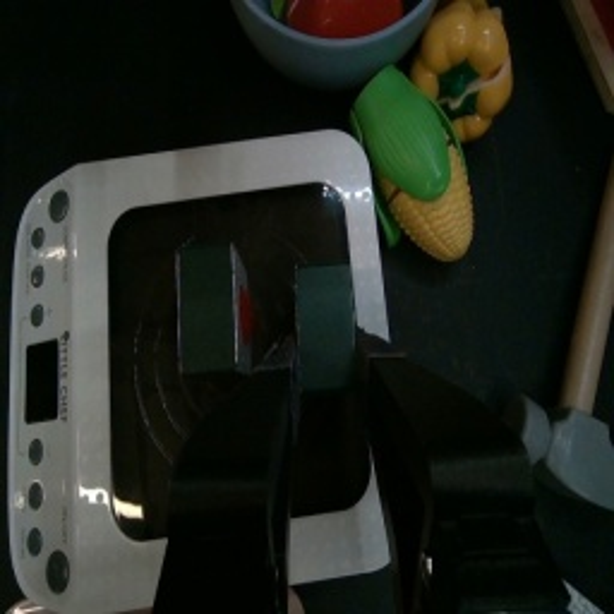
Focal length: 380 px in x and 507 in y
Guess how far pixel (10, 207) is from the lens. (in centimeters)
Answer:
about 19.1 cm
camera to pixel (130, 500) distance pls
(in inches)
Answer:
about 6.4 in
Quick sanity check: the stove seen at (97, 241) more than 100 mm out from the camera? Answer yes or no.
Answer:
yes
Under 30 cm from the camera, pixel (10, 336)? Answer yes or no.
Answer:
yes
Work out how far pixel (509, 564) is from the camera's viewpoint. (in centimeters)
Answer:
about 6.6 cm
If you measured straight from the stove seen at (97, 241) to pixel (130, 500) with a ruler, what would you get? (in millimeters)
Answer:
about 91 mm
